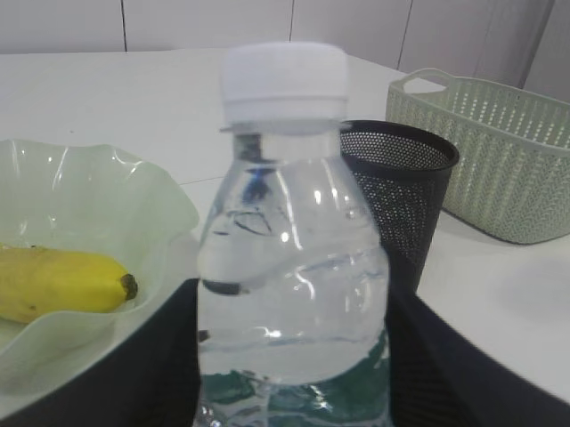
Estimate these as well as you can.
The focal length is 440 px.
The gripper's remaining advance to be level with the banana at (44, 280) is 87 millimeters.
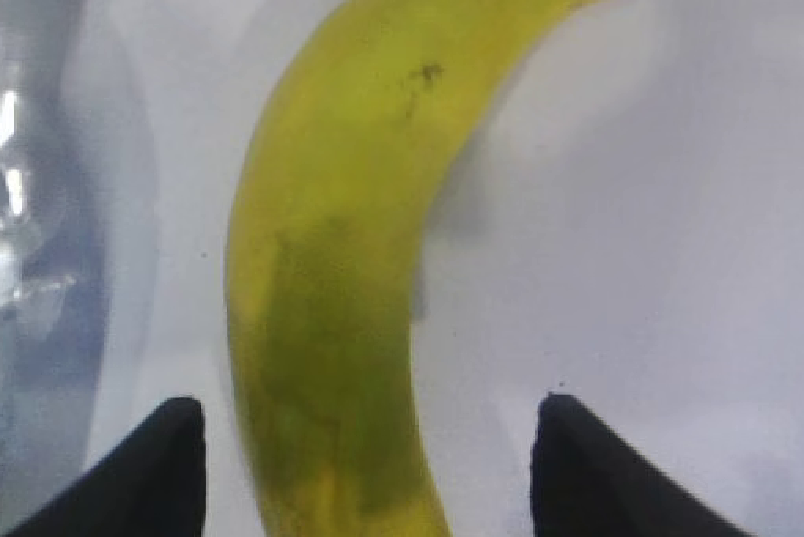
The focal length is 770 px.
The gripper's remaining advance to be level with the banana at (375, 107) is 25 millimeters.
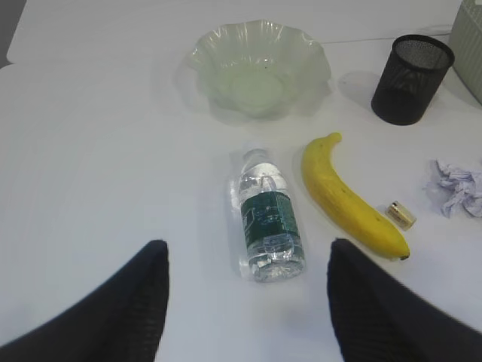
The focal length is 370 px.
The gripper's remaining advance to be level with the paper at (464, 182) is 307 millimeters.
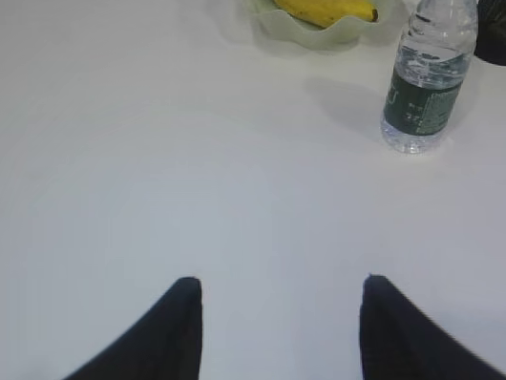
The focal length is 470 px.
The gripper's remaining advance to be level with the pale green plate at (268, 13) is 445 millimeters.
